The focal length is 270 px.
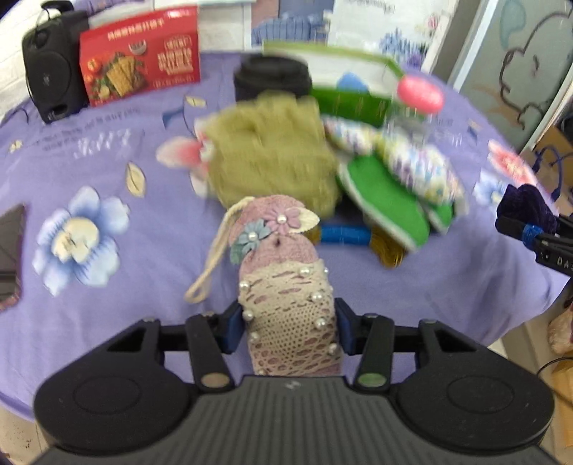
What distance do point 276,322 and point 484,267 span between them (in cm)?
27.8

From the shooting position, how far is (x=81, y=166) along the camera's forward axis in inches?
10.58

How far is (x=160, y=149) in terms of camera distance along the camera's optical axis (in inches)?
11.80

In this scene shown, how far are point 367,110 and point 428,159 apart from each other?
0.614ft

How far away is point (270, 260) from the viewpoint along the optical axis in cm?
13.2

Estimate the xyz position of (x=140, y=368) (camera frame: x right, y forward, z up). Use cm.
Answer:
(-4.2, 5.7, -3.5)

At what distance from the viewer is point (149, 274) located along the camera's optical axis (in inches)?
8.27

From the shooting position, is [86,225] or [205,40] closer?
[86,225]

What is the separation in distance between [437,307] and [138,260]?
289 millimetres

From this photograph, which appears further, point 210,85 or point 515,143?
point 515,143

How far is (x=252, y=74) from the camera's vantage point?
0.728 ft

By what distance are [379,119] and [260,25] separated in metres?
0.344

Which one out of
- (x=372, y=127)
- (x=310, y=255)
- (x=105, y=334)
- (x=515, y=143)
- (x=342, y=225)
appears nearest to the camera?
(x=310, y=255)

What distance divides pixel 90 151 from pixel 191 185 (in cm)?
19.7

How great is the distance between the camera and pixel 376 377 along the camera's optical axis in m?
0.061

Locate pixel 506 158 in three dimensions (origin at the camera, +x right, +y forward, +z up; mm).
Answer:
(487, 454, 184)

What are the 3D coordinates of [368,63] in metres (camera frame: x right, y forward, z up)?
(0.157, 0.471, 0.374)

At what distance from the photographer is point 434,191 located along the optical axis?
217 mm

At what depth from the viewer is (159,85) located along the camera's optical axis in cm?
38.4

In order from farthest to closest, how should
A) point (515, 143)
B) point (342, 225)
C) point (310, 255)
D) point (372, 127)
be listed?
point (515, 143) → point (372, 127) → point (342, 225) → point (310, 255)

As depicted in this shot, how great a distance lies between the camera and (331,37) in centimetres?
47.5

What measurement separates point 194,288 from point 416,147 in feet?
0.822

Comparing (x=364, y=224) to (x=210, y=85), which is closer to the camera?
(x=364, y=224)
